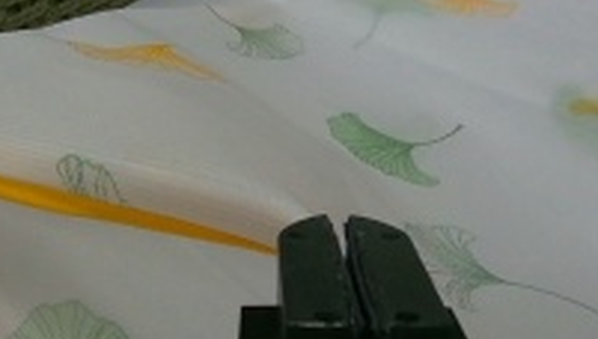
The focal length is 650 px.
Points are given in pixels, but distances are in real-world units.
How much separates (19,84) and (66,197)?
0.156 feet

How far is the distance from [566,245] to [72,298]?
6.56 inches

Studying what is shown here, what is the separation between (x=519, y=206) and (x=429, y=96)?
0.075 metres

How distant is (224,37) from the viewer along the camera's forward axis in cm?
34.6

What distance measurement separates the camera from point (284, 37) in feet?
1.124

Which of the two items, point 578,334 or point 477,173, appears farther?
point 477,173

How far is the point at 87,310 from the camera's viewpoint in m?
0.190

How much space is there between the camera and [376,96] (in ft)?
0.983

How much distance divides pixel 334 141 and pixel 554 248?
3.86 inches

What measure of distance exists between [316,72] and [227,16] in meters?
0.077

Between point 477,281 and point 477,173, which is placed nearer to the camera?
point 477,281

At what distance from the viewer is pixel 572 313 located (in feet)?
0.675

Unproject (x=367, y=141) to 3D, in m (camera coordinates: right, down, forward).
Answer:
(0.029, -0.011, 0.276)

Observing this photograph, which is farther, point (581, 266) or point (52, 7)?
point (52, 7)

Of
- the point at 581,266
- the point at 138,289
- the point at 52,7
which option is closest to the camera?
the point at 138,289

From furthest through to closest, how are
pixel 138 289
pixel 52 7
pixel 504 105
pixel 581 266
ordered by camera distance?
pixel 52 7 → pixel 504 105 → pixel 581 266 → pixel 138 289

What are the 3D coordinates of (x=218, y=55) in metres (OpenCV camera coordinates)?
(-0.041, -0.058, 0.335)

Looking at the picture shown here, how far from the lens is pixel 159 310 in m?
0.186

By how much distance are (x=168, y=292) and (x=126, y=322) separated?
1.6cm

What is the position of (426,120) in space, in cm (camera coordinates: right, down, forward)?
(5.5, -2.1, 28.5)

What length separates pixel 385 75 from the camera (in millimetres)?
311

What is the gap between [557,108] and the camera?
0.286 m

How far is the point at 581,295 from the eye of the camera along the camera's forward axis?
211mm
